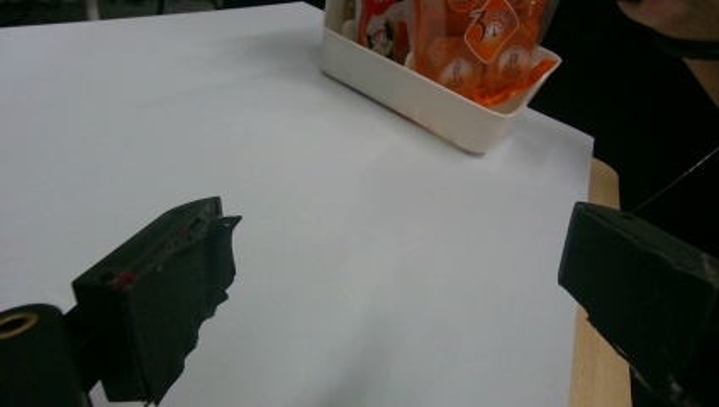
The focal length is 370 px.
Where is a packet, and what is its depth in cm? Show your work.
Position in the image: (472, 36)
Edge pixels: (412, 53), (533, 53)
Size in pixels = 533 - 412 = 121 px
Real size ≈ 11.0 cm
Distance from the camera = focal length * real size / size in pixels = 370 * 11.0 / 121 = 33.6 cm
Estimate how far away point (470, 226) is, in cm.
27.9
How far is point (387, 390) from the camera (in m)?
0.167
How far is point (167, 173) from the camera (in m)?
0.233
